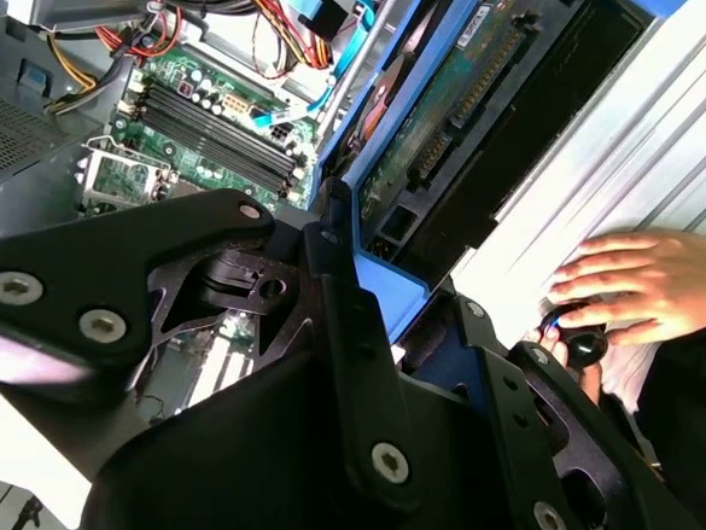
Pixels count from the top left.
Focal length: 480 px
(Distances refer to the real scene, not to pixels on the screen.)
The straight-line distance between pixel (535, 326) and pixel (671, 137) is 216 mm.
The depth at pixel (60, 444) is 61 mm.
Of the two, pixel (122, 371) and pixel (616, 333), the one nearest the camera is pixel (122, 371).
Out of pixel (535, 326) and pixel (554, 426), closest to the camera is pixel (554, 426).
The depth of pixel (237, 126) is 388 mm.
Pixel (671, 137) lies at roughly 406 mm from the camera.
The vector from pixel (616, 333) to pixel (554, 426) has a length of 416 mm.
The vector from pixel (122, 371) to pixel (237, 126) has a length of 354 mm.
